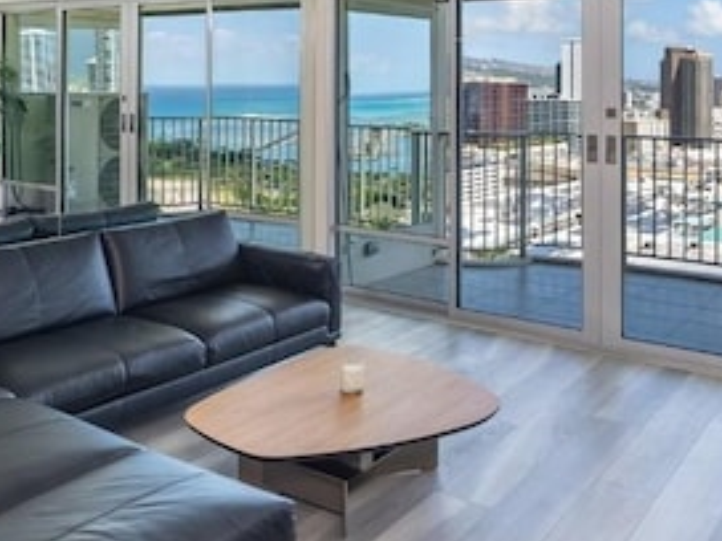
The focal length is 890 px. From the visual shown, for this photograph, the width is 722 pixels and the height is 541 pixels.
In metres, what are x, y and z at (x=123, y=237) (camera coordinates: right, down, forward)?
(-1.17, -0.16, 4.35)

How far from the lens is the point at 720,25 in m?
4.75

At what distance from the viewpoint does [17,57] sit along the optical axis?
461 centimetres

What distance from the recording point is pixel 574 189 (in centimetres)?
526

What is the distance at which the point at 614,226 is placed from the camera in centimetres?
501

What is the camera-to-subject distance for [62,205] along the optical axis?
4829 mm

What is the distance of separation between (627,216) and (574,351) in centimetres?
82

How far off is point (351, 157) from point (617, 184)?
202cm

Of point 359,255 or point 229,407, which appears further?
point 359,255

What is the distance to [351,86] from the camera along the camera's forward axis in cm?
627

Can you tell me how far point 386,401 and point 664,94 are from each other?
287 centimetres

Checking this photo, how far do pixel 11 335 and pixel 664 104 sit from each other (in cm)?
364

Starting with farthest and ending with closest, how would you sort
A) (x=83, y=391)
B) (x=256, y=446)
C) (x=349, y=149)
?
(x=349, y=149)
(x=83, y=391)
(x=256, y=446)

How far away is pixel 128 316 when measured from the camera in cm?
412

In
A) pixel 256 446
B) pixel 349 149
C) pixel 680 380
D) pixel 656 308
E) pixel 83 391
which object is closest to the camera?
pixel 256 446

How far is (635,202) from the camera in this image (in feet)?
17.1

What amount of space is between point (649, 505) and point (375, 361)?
1151 mm

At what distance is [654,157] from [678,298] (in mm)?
911

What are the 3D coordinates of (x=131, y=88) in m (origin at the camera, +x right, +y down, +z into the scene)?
(-1.48, -1.16, 5.76)

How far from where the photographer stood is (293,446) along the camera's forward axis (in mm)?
2709

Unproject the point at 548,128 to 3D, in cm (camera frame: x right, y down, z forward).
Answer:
(113, -85, 545)

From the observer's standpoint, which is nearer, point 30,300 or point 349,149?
point 30,300

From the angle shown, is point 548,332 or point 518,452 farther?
point 548,332
